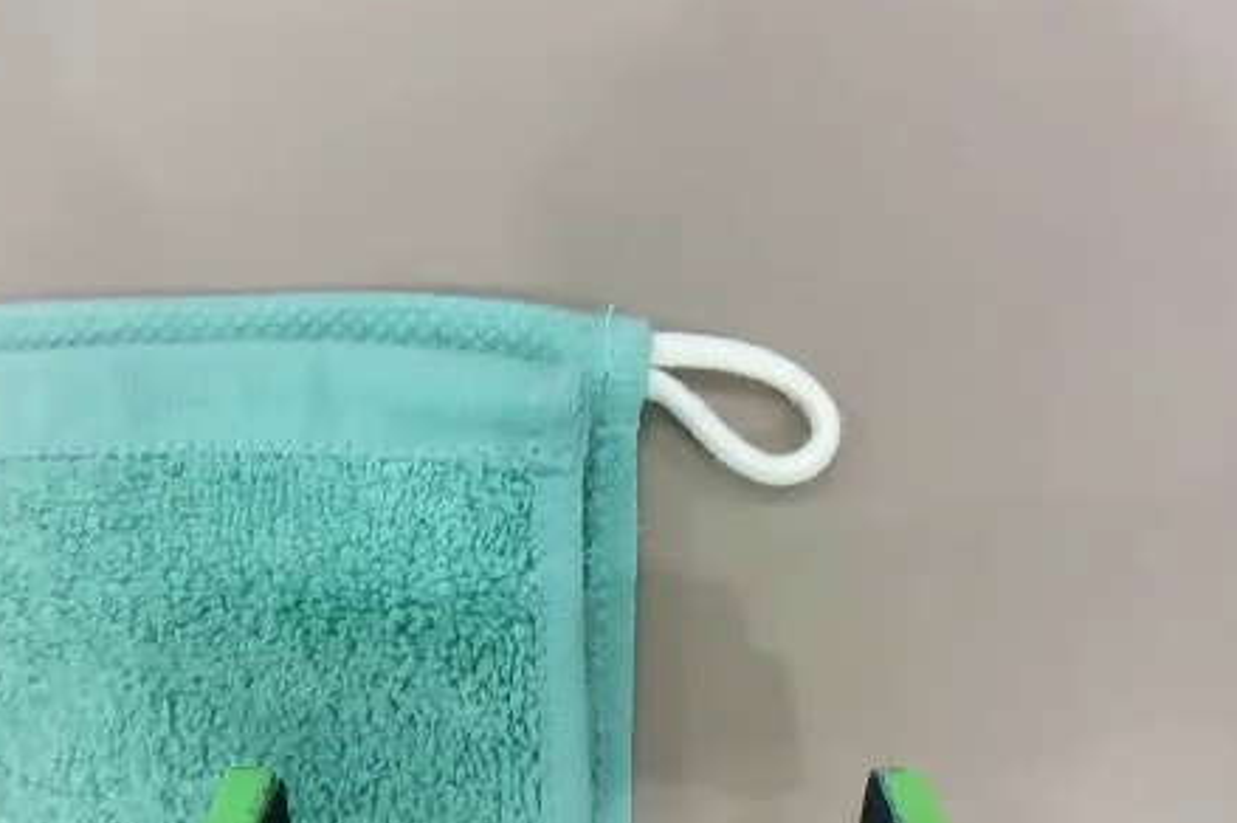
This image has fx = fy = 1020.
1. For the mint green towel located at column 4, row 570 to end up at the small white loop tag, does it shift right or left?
Right.
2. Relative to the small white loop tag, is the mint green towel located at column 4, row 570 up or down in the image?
Down.
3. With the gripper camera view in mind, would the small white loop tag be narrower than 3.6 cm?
Yes.
